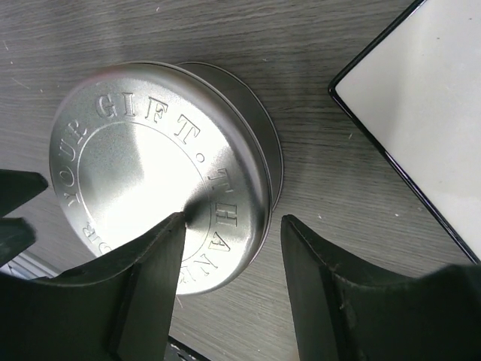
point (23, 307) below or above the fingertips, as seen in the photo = below
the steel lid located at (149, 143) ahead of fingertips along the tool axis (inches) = 1
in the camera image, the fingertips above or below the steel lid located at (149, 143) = below
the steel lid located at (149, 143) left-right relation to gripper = left
